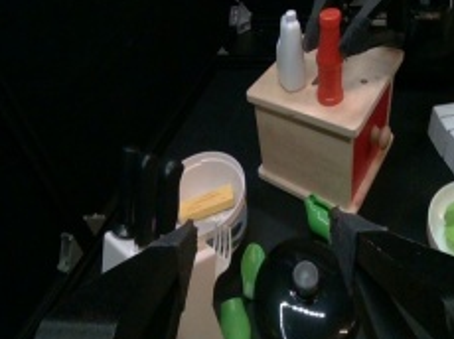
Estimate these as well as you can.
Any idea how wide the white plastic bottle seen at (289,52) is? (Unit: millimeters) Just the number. 29
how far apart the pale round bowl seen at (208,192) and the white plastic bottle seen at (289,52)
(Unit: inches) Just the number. 6.9
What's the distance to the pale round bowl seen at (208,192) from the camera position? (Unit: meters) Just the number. 0.423
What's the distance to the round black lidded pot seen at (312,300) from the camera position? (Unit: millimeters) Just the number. 313
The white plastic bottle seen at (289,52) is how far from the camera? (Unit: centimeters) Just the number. 34.4
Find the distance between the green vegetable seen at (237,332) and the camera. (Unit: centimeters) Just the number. 32.2
